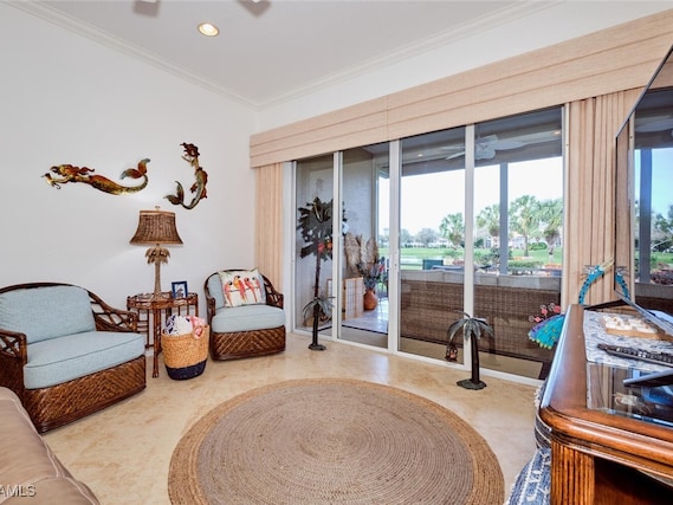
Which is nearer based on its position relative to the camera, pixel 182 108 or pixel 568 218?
pixel 568 218

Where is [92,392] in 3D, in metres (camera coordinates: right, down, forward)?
(-1.58, 0.90, 2.03)

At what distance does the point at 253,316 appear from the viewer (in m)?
3.11

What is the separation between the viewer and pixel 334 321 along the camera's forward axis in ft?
12.3

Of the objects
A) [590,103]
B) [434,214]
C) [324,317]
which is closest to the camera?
[590,103]

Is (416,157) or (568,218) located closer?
(568,218)

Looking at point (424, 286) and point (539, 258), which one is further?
point (424, 286)

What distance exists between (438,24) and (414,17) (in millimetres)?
239

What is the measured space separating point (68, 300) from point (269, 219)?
7.29 ft

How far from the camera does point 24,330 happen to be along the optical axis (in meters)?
2.11

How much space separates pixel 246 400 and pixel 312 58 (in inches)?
124

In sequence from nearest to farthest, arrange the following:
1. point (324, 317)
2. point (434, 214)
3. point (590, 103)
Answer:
point (590, 103) < point (434, 214) < point (324, 317)

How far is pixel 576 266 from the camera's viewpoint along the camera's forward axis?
2.30m

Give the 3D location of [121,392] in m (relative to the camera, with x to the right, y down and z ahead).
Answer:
(-1.51, 0.98, 2.20)

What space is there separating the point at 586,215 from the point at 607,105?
758mm

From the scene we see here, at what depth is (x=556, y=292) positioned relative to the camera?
2.51 meters

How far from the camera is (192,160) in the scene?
3525 millimetres

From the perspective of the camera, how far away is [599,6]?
2256 millimetres

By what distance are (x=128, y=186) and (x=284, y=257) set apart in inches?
72.4

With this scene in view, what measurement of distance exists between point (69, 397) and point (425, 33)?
382cm

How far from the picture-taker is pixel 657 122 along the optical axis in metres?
1.27

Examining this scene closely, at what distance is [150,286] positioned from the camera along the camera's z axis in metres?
3.21

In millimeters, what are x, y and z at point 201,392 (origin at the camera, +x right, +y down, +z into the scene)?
(-1043, 1078, 2435)
